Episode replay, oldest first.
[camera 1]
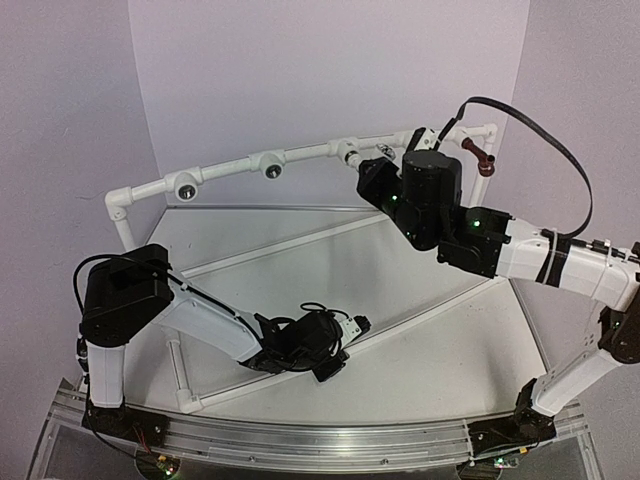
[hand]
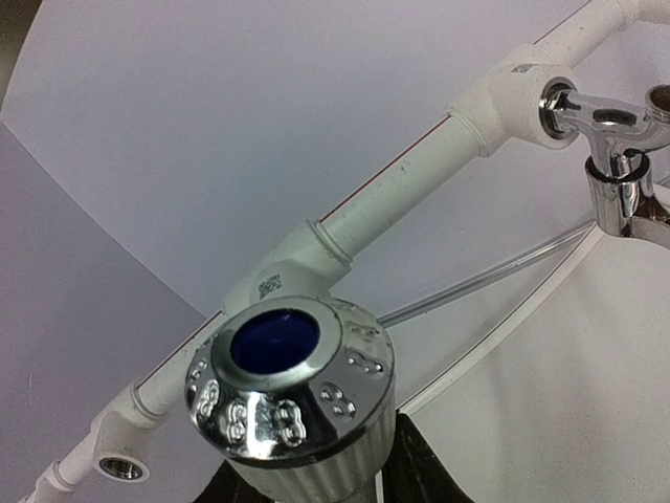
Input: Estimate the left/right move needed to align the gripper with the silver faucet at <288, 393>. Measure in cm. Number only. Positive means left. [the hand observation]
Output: 0.9
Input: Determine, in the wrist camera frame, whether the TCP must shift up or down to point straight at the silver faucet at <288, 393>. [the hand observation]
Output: up
